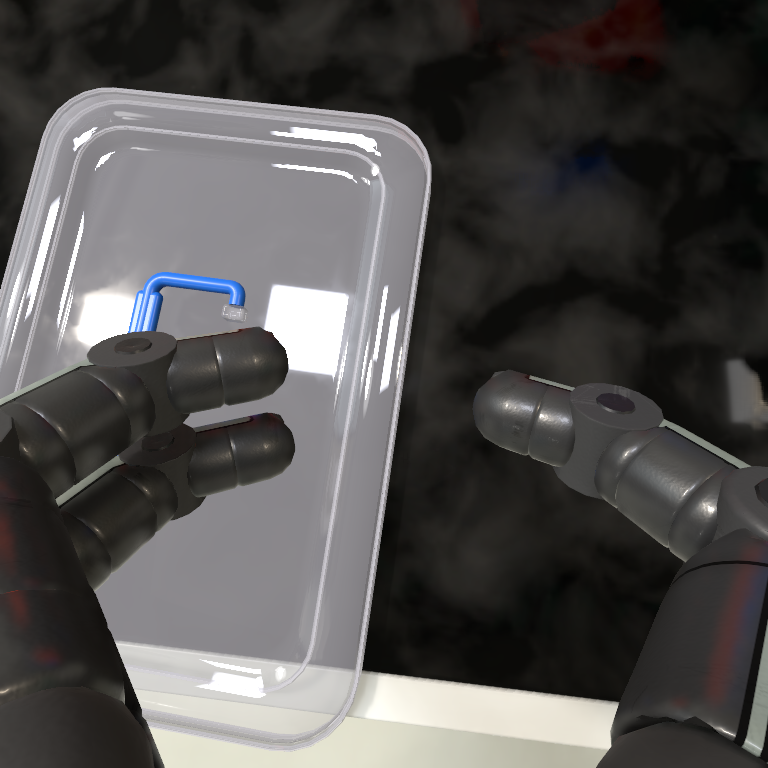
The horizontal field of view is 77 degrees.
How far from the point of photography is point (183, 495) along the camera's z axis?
105mm

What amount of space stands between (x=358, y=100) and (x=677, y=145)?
7.32 inches

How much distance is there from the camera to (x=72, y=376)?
0.267ft

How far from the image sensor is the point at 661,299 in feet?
0.85

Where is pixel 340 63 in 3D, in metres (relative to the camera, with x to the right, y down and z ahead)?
(-0.026, -0.194, 0.290)

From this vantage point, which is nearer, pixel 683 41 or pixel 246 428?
pixel 246 428

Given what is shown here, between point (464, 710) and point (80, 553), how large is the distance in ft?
0.72

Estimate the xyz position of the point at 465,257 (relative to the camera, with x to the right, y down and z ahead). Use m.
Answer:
(0.046, -0.071, 0.268)

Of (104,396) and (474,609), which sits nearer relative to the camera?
(104,396)

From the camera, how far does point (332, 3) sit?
29.7 cm

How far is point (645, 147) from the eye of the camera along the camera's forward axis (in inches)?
10.76

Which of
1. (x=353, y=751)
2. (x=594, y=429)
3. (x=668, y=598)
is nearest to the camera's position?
(x=668, y=598)

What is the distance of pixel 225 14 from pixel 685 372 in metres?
0.34

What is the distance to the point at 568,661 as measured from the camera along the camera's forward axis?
0.770 ft

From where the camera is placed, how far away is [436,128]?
28.1cm

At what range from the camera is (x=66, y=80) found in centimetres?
29.6

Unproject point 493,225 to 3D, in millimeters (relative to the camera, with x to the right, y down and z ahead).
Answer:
(62, -90, 270)

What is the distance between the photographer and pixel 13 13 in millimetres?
306

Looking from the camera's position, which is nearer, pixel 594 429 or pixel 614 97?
pixel 594 429

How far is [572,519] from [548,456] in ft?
0.53

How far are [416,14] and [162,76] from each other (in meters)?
0.16

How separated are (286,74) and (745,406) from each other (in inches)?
12.63

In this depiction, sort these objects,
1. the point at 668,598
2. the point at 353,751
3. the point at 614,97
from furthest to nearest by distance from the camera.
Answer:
1. the point at 353,751
2. the point at 614,97
3. the point at 668,598
